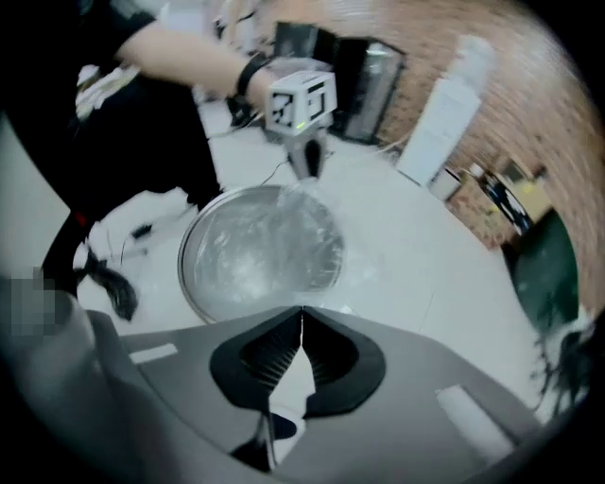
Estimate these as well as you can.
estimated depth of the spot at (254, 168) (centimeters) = 84
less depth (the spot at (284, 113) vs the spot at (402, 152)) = spot at (284, 113)
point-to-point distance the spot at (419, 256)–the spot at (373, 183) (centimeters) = 55
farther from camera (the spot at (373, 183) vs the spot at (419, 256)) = spot at (373, 183)
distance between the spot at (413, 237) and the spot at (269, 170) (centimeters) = 91
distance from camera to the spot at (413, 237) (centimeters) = 63
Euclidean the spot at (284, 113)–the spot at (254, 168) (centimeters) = 78
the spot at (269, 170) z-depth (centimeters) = 83
